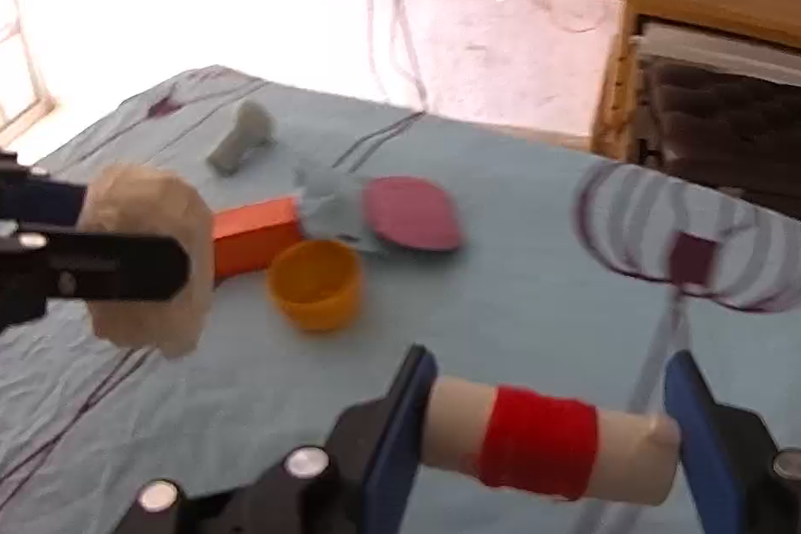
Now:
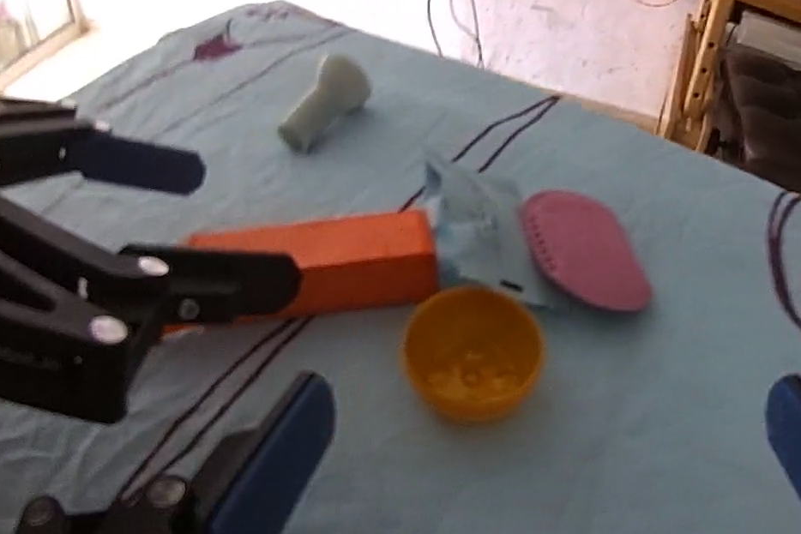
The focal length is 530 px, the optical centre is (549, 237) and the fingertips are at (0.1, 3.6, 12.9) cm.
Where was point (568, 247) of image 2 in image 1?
[396, 211]
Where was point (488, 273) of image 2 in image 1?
[328, 230]
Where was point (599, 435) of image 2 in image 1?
[407, 335]
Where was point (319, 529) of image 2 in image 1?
[210, 406]
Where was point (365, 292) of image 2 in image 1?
[252, 256]
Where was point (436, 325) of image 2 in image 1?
[290, 267]
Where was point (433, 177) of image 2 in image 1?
[300, 175]
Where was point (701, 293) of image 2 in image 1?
[508, 238]
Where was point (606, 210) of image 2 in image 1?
[435, 186]
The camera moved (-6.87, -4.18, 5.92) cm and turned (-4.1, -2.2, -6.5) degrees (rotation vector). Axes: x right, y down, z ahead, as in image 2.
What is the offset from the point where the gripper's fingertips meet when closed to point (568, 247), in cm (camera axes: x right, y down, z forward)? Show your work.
Match in image 1: (396, 211)
Lens distortion: small
Corrected for the turn = (396, 211) rotated by (4.1, 2.2, 6.5) degrees = (423, 157)
Disparity in x = 423 − 568 = -145 px
Pixels from centre = 423 − 549 = -126 px
Depth = (focal length × move right − pixels from centre × move ahead) ÷ disparity = (530 × (-6.87) − (-126) × 5.92) ÷ (-145) = (-3641.1 − (-745.92)) ÷ (-145) = -2895.18 ÷ (-145) = 20.0 cm
Right of the camera = (x − centre x) × depth ÷ focal length = (568 − 549) × 20.0 ÷ 530 = 0.7 cm
Down from the camera = (y − centre y) × depth ÷ focal length = (247 − 237) × 20.0 ÷ 530 = 0.4 cm
From the fingertips = (right, down, depth) − fingertips = (0.7, 0.4, 20.0) − (0.1, 3.6, 12.9) = (0.6, -3.2, 7.1) cm
Between the fingers? no
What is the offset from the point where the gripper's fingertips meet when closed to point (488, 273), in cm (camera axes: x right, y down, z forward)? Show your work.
Match in image 1: (328, 230)
Lens distortion: too large to triangulate
Depth by eye ≈ 17.3 cm
Right of the camera = (x − centre x) × depth ÷ focal length = (488 − 549) × 17.3 ÷ 530 = -2.0 cm
Down from the camera = (y − centre y) × depth ÷ focal length = (273 − 237) × 17.3 ÷ 530 = 1.2 cm
From the fingertips = (right, down, depth) − fingertips = (-2.0, 1.2, 17.3) − (0.1, 3.6, 12.9) = (-2.1, -2.4, 4.4) cm
Between the fingers? no
